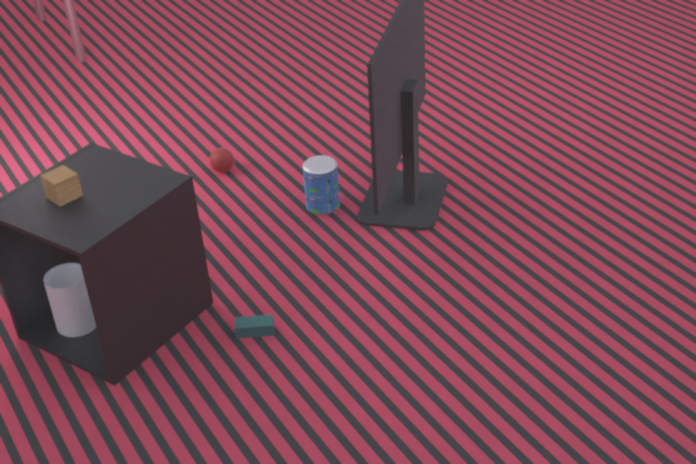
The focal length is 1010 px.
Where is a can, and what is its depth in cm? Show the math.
Pixel: (321, 185)
Edges: (318, 156), (324, 214)
Apparent size = sqrt((324 - 318)^2 + (214 - 156)^2) = 58 px
Physical size: about 12.5 cm
Depth = focal length * physical size / apparent size = 1010 * 12.5 / 58 = 217.7 cm
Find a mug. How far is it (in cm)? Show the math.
Pixel: (69, 300)
Edges: (59, 264), (78, 336)
Apparent size = sqrt((78 - 59)^2 + (336 - 264)^2) = 74 px
Physical size: about 13.7 cm
Depth = focal length * physical size / apparent size = 1010 * 13.7 / 74 = 187.0 cm
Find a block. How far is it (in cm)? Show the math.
Pixel: (61, 185)
Edges: (54, 169), (69, 202)
Apparent size = sqrt((69 - 54)^2 + (202 - 169)^2) = 36 px
Physical size: about 6.2 cm
Depth = focal length * physical size / apparent size = 1010 * 6.2 / 36 = 173.9 cm
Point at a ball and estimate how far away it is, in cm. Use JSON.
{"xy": [222, 160], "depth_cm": 231.2}
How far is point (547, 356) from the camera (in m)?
1.769
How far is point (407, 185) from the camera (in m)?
2.150
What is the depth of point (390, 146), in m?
1.984
